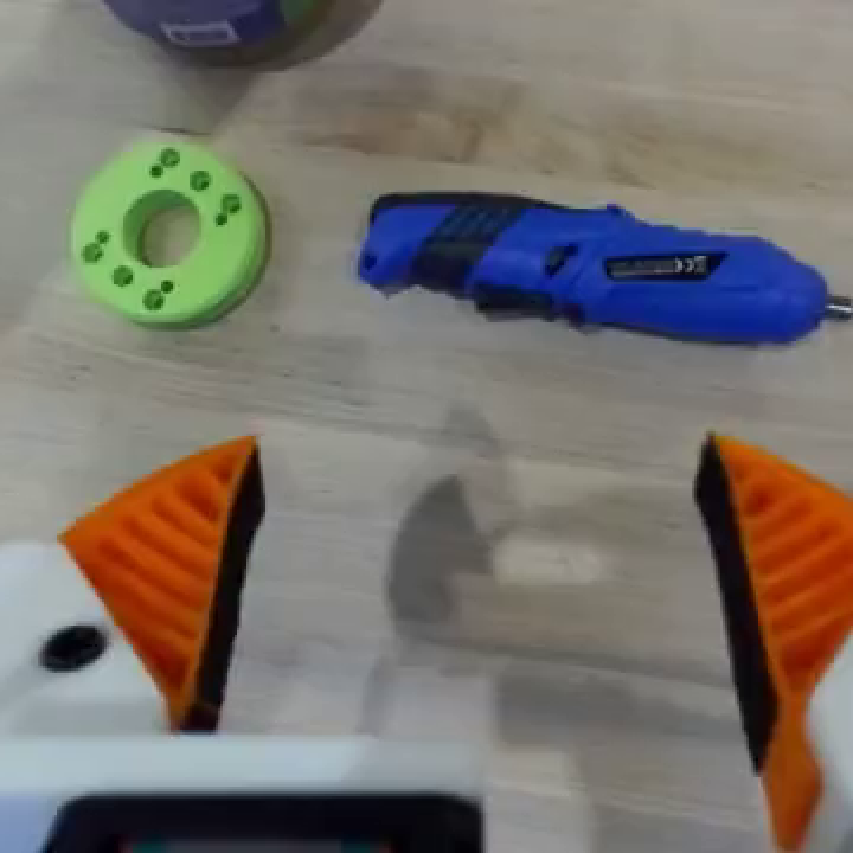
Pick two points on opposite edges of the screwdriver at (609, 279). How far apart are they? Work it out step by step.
Real size ≈ 5.0 cm
Endpoints: (603, 328), (619, 206)
Apparent size = √((619 − 603)² + (328 − 206)²) = 123 px
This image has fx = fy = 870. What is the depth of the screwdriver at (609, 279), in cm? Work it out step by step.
Depth = focal length × real size ÷ apparent size = 870 × 5.0 ÷ 123 = 35.4 cm
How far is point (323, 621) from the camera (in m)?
0.40
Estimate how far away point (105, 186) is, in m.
0.41
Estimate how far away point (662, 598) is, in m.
0.39
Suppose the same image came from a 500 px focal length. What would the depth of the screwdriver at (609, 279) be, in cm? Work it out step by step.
Depth = focal length × real size ÷ apparent size = 500 × 5.0 ÷ 123 = 20.3 cm
